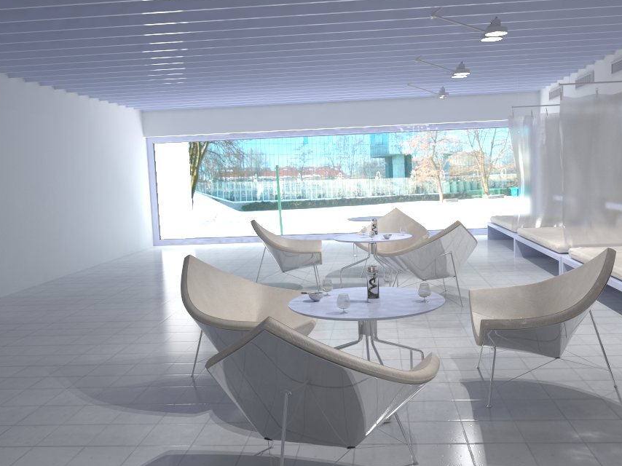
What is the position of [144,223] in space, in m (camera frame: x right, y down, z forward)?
(-2.98, -0.16, 11.66)

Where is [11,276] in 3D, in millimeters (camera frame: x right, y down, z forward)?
(-3413, 495, 7443)

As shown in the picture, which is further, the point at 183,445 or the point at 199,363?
the point at 199,363

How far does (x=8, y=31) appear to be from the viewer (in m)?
5.33

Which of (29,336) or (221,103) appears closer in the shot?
(29,336)

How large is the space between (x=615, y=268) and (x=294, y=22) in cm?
326

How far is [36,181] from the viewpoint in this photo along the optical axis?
26.4 ft

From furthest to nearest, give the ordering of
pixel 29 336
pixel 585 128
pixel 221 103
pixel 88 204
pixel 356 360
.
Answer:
pixel 221 103 → pixel 88 204 → pixel 585 128 → pixel 29 336 → pixel 356 360

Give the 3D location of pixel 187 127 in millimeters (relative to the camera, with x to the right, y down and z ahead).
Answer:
(-2214, -1902, 11680)

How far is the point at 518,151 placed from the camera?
843 cm

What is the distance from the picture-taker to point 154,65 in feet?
24.1

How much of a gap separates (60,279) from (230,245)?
3.79m

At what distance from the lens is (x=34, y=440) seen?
3.12 metres

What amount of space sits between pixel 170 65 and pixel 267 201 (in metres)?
6.27

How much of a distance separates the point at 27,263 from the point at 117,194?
2.92 metres

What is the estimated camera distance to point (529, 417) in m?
3.08

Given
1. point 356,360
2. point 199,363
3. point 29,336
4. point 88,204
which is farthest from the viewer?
point 88,204

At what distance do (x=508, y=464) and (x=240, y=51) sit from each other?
199 inches

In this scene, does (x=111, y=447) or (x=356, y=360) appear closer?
(x=356, y=360)

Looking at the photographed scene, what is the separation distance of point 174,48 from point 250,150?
7125 millimetres

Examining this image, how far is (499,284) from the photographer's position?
6.61 m

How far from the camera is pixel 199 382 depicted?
3.87 metres

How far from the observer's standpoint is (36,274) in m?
7.97
